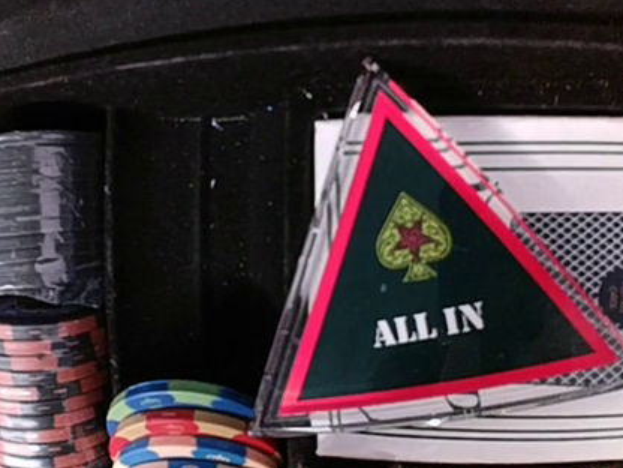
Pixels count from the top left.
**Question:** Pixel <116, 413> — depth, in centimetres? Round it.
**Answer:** 10

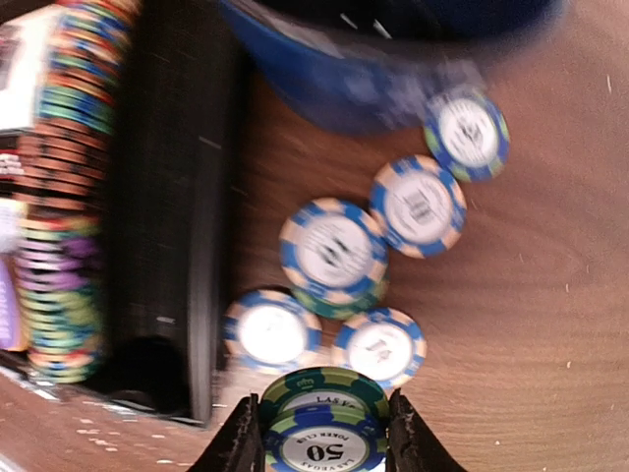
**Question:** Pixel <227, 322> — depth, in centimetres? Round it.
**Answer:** 14

